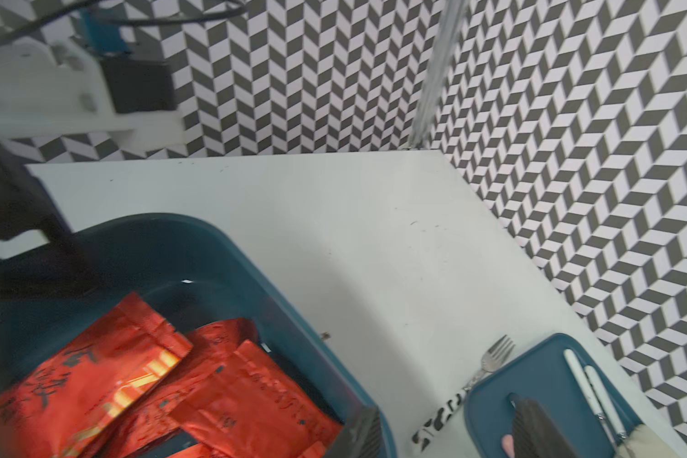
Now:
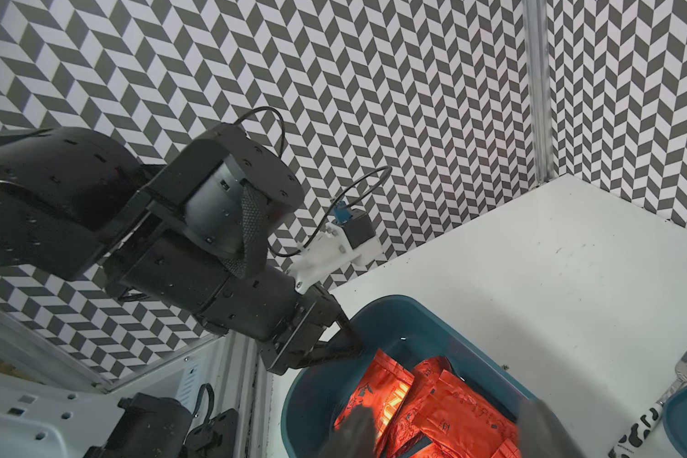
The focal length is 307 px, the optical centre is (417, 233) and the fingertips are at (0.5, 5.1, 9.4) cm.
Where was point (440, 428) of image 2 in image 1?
[219, 425]
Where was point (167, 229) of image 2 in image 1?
out of view
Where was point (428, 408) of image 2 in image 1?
[206, 394]
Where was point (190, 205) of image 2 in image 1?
out of view
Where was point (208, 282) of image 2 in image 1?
out of view
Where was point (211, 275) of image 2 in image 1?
out of view
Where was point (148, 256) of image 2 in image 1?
out of view
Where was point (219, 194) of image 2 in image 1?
out of view
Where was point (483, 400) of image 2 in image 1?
[295, 387]
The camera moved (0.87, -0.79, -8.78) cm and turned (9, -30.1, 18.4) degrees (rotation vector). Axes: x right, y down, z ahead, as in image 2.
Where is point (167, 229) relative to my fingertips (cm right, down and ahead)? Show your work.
Match in image 1: out of view, so can't triangulate
Estimated depth ≈ 20.1 cm
Right of the camera = (x − centre x) × depth ÷ focal length = (167 − 417) × 20.1 ÷ 307 = -16.4 cm
Down from the camera = (y − centre y) × depth ÷ focal length = (229 − 233) × 20.1 ÷ 307 = -0.3 cm
Offset = (right, down, depth) − fingertips = (-16.4, -0.3, 20.1) − (0.5, 5.1, 9.4) = (-16.9, -5.4, 10.7) cm
Between the fingers? no
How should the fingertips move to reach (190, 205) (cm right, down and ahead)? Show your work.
Match in image 1: out of view, so can't triangulate
Estimated depth ≈ 19.3 cm
Right of the camera = (x − centre x) × depth ÷ focal length = (190 − 417) × 19.3 ÷ 307 = -14.3 cm
Down from the camera = (y − centre y) × depth ÷ focal length = (205 − 233) × 19.3 ÷ 307 = -1.8 cm
Offset = (right, down, depth) − fingertips = (-14.3, -1.8, 19.3) − (0.5, 5.1, 9.4) = (-14.8, -6.9, 9.9) cm
Between the fingers? no
